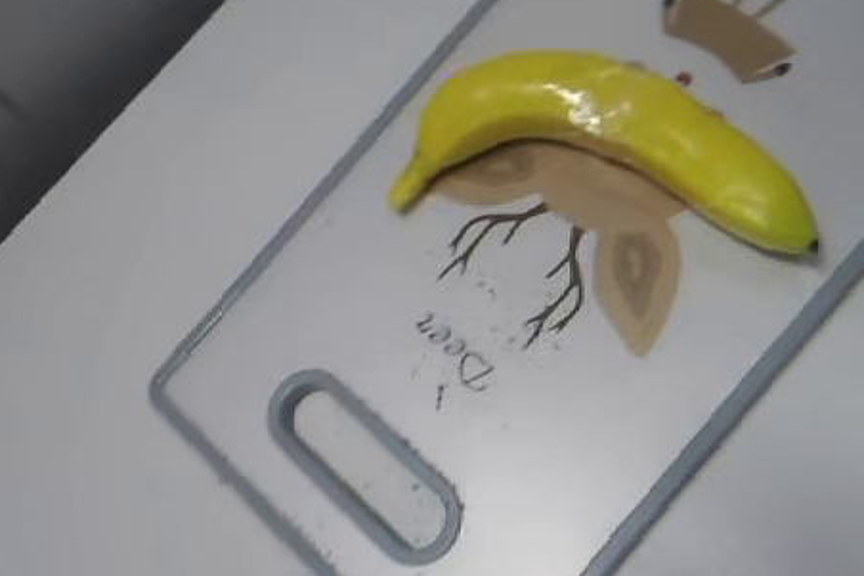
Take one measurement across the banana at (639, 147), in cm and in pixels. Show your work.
Real span ≈ 14.5 cm
Endpoints: (421, 124), (778, 163)
Span in pixels = √((778 − 421)² + (163 − 124)²) = 359 px
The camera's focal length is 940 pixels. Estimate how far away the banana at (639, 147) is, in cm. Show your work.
Depth = focal length × real span / span in pixels = 940 × 14.5 / 359 = 38.0 cm
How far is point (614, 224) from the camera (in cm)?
39.6
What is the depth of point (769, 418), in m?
0.370
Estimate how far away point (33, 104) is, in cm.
50.5
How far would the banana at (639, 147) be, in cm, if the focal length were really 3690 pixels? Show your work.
Depth = focal length × real span / span in pixels = 3690 × 14.5 / 359 = 149.0 cm
